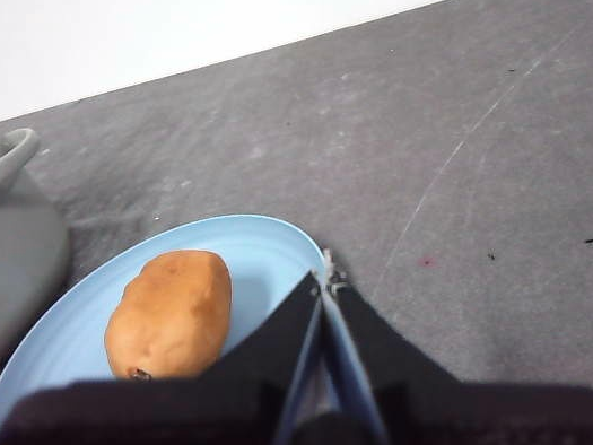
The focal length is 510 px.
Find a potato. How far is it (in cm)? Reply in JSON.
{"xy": [168, 325], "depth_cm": 25.0}
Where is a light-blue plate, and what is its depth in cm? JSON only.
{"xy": [266, 252], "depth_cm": 35.1}
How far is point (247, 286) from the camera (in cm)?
33.4
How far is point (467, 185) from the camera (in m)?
0.358
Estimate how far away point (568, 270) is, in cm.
27.3
